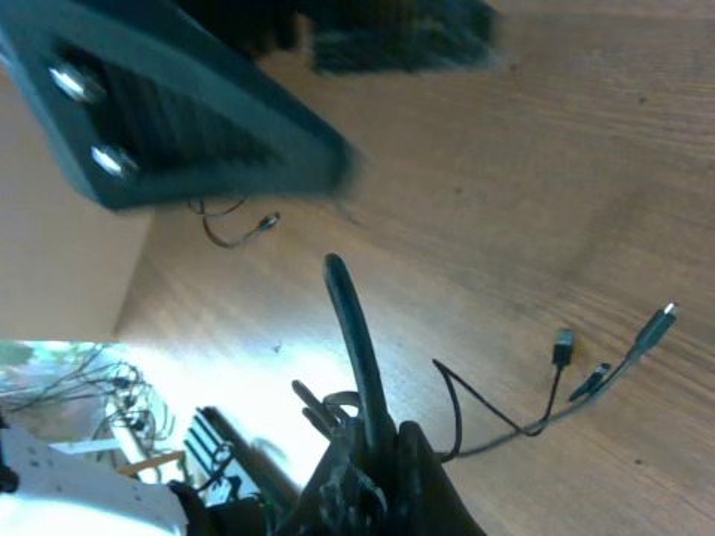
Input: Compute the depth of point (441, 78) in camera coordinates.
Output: 52.7 centimetres.
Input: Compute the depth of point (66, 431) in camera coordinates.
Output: 239.9 centimetres.
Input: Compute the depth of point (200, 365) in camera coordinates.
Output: 73.9 centimetres.
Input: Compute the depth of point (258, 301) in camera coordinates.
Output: 67.3 centimetres.
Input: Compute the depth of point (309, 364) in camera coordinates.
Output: 58.8 centimetres.
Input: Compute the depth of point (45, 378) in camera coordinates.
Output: 234.5 centimetres.
